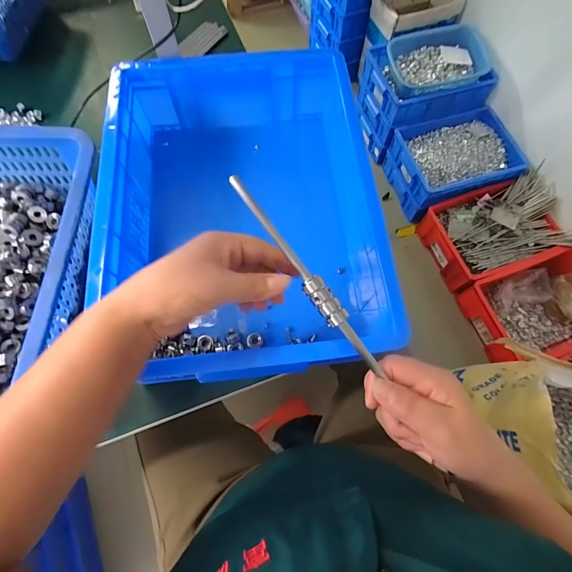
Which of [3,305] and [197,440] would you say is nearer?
[3,305]

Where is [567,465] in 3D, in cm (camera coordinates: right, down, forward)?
(63.6, 40.4, 75.2)

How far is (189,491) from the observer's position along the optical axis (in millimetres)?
469

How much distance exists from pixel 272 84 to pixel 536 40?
4.345ft

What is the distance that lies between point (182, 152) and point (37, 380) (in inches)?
15.78

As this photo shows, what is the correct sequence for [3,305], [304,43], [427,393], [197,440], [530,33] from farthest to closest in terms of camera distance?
[304,43]
[530,33]
[197,440]
[3,305]
[427,393]

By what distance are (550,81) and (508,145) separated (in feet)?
0.752

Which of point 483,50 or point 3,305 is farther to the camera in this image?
point 483,50

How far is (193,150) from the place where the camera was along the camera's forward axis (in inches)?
20.25

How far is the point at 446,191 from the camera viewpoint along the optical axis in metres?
1.251

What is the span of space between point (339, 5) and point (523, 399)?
5.243ft

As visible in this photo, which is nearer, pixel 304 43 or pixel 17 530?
pixel 17 530

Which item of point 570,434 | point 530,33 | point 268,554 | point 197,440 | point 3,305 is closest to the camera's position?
point 268,554

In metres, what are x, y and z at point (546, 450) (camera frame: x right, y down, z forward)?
(0.428, 0.270, 0.546)

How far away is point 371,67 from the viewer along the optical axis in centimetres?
129.9

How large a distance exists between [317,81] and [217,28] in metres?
0.288

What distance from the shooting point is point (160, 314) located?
0.761ft

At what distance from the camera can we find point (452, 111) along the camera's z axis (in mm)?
1327

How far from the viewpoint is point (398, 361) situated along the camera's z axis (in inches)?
10.77

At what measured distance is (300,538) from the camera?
21.3 centimetres

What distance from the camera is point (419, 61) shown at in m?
1.308

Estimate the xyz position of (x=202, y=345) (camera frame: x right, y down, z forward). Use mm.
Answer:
(-100, 71, 395)

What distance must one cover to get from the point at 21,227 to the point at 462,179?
137.0cm
